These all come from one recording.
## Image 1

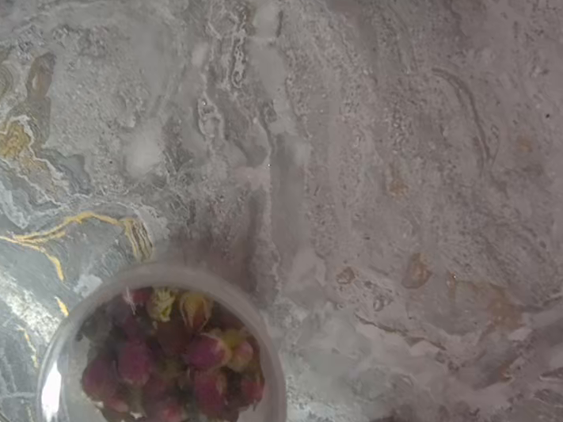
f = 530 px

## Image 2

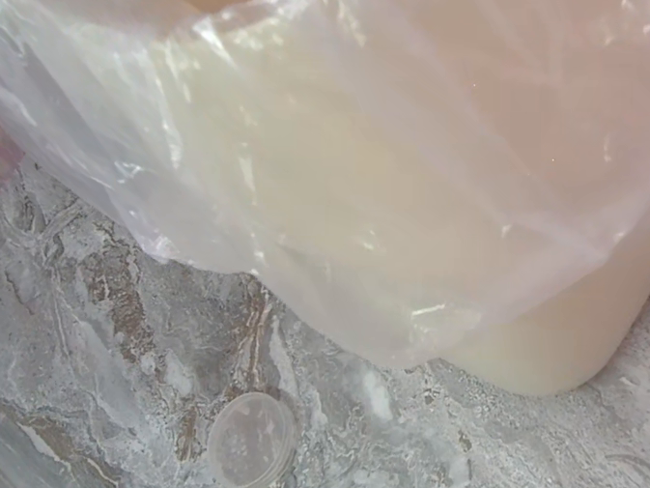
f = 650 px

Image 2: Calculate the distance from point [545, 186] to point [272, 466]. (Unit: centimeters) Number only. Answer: 30.5
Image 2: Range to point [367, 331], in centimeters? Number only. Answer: 15.3
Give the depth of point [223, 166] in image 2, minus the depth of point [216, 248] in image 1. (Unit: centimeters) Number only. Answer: -11.7
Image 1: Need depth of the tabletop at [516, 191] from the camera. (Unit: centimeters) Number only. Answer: 27.6
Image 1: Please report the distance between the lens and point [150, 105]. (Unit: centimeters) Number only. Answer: 24.6
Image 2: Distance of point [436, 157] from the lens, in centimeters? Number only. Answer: 12.8
